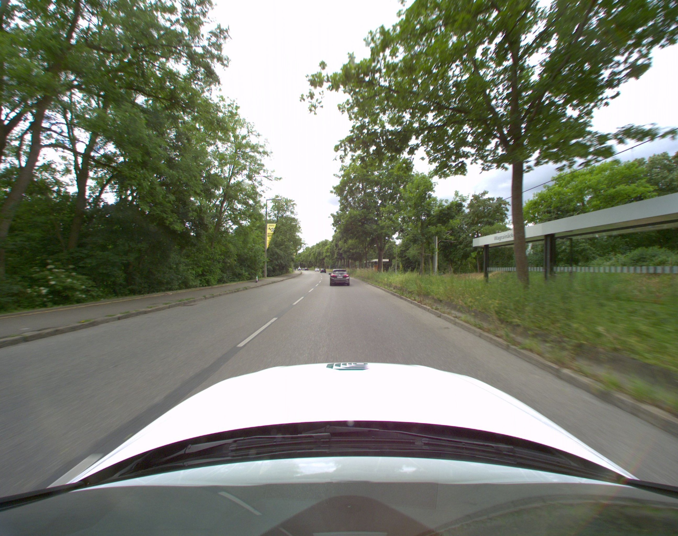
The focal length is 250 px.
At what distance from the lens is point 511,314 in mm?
5274

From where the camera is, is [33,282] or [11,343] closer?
[11,343]

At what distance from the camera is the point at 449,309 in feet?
26.3

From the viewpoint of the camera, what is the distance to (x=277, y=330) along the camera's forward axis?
644 cm

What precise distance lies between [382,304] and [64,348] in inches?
360

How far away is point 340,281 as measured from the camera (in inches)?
849

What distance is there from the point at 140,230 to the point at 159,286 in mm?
3164

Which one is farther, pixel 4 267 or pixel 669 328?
pixel 4 267

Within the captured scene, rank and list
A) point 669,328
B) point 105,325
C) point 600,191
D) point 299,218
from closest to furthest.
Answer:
point 669,328 < point 105,325 < point 600,191 < point 299,218

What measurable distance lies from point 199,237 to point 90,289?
191 inches

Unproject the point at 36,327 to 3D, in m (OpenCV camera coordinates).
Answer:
(-7.62, 1.50, 6.30)

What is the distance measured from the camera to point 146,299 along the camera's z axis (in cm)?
1181

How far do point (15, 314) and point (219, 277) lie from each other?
41.2 feet

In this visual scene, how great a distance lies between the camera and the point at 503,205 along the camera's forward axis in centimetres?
3651

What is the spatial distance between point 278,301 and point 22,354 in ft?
25.7

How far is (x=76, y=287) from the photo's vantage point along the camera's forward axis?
32.9 ft

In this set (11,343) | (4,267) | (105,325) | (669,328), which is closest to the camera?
(669,328)

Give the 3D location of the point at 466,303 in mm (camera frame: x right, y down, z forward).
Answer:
(3503, 1035, 7224)

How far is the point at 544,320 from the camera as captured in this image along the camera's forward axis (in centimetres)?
457

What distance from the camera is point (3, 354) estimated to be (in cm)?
480

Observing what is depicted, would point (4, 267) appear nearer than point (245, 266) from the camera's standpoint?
Yes

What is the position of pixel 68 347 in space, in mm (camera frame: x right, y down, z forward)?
(-5618, 1643, 5186)

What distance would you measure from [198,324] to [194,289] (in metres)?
10.6
